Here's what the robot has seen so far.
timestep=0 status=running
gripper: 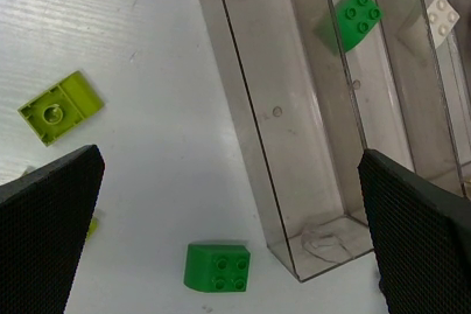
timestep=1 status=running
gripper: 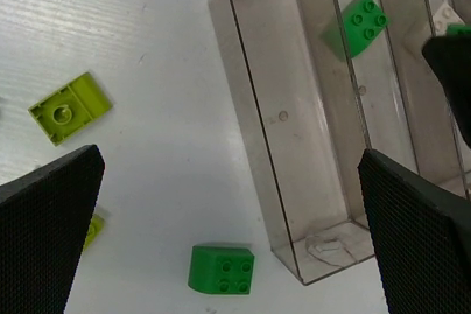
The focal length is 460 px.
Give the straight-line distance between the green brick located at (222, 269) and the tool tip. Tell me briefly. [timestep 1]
Distance is 9.1 inches.
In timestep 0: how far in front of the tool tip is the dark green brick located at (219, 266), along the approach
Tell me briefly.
About 1.7 inches.
